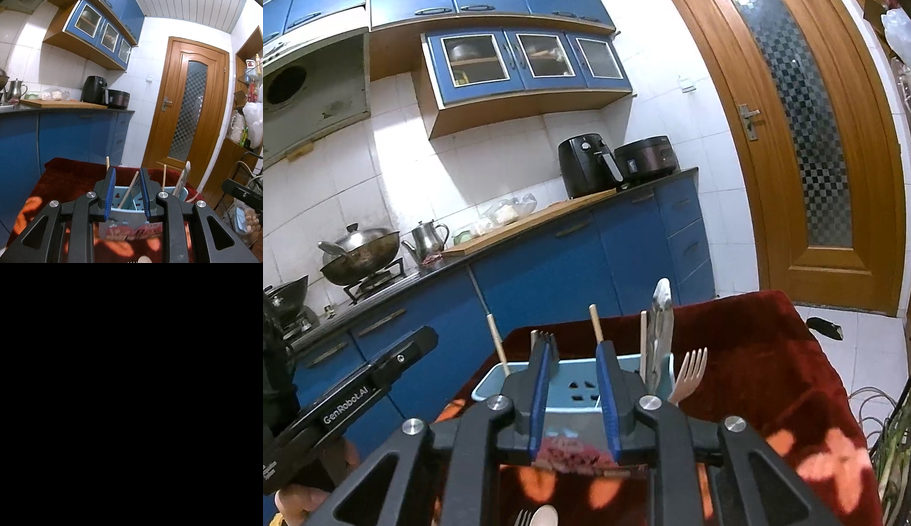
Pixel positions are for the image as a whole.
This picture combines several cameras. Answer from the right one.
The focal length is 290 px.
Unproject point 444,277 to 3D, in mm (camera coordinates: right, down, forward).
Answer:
(-374, 33, 683)

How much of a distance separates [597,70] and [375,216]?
4.231 ft

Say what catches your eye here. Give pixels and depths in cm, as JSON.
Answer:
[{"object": "silver knife", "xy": [659, 320], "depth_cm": 22.5}, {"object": "light blue perforated utensil holder", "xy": [574, 389], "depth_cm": 27.4}, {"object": "beige fork", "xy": [690, 372], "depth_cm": 18.7}, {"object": "red cloth", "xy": [777, 372], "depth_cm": 26.3}]

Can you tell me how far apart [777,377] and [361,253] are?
3.151ft

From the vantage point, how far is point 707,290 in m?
1.539

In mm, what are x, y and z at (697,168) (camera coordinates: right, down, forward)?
(596, -515, 1394)

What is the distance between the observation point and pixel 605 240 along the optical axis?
1.030m

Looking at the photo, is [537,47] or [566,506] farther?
[537,47]

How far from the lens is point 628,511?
17.8 centimetres

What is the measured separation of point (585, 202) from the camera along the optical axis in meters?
0.951

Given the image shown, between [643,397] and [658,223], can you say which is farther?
[658,223]

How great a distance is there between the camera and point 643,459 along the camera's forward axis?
62 mm

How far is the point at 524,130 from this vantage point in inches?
53.46

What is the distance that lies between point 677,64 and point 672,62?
3.4cm

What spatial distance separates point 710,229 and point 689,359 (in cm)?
147.6

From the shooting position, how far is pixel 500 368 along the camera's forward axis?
289mm

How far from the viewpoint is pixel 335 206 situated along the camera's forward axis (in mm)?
814

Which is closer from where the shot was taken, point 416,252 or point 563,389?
point 563,389
